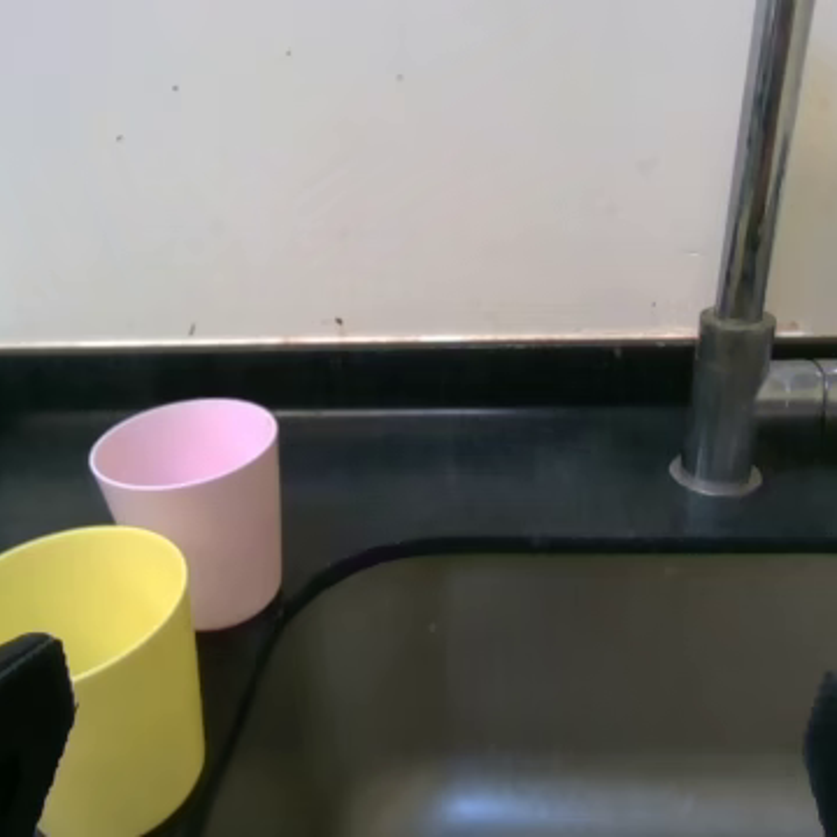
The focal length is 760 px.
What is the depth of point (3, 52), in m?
0.44
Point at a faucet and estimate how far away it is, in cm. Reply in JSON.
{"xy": [749, 387], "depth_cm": 38.4}
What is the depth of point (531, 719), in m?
0.34
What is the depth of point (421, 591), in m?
0.37
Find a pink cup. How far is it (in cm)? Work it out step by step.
Position in the image: (180, 503)
Opposite edges: (117, 519), (280, 511)
Apparent size = √((280 − 117)² + (519 − 511)²) = 163 px
True size ≈ 6.5 cm
Depth = focal length × true size ÷ apparent size = 760 × 6.5 ÷ 163 = 30.3 cm
